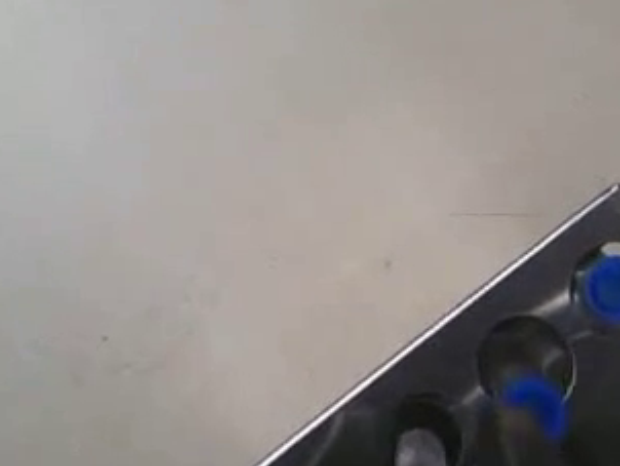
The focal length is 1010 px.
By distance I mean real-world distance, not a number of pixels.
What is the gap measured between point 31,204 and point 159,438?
0.264 ft

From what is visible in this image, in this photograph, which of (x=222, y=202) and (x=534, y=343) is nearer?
(x=534, y=343)

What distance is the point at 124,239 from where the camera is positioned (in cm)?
31.2

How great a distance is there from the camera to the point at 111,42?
329 millimetres

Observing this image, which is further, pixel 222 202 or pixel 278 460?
pixel 222 202

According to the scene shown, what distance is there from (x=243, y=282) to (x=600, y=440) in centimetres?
13.7

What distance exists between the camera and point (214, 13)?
328 mm

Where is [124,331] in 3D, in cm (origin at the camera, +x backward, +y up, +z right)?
(-30.5, -2.8, -5.3)

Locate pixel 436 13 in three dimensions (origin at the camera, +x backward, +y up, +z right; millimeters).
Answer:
(-323, 71, 41)

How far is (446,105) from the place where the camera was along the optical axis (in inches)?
12.39

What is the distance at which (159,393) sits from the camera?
0.983ft

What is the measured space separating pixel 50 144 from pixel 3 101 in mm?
21

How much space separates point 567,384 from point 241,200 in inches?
5.62

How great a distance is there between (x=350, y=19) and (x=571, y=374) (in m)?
0.166

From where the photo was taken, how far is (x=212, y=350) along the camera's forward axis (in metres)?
0.301

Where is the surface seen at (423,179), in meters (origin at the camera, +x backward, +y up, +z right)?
(-0.309, 0.016, 0.035)

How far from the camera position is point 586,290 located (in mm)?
170

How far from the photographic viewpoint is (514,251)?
0.988 feet

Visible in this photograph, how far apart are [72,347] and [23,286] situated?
0.024 m

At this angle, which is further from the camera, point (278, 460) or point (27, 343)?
point (27, 343)

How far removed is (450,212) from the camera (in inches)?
12.04
